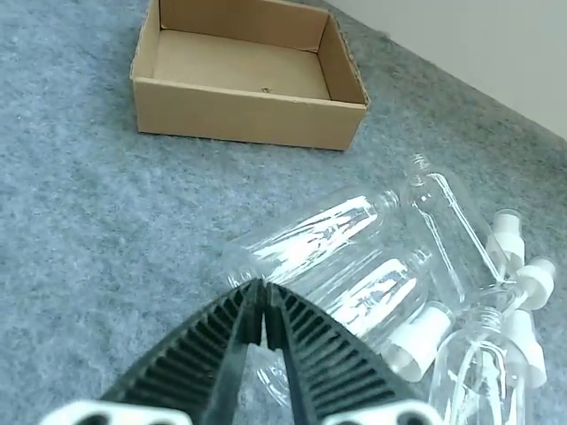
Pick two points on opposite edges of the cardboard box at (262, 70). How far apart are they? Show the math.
Physical span ≈ 15.7 cm
Edge pixels: (133, 60), (361, 79)
Span in pixels = √((361 − 133)² + (79 − 60)²) = 229 px
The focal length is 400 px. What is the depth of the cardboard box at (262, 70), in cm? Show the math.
Depth = focal length × physical span ÷ span in pixels = 400 × 15.7 ÷ 229 = 27.4 cm
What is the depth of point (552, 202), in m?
0.318
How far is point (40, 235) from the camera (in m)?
0.205
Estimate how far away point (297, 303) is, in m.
0.113
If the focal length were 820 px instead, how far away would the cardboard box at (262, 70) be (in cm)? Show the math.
Depth = focal length × physical span ÷ span in pixels = 820 × 15.7 ÷ 229 = 56.2 cm
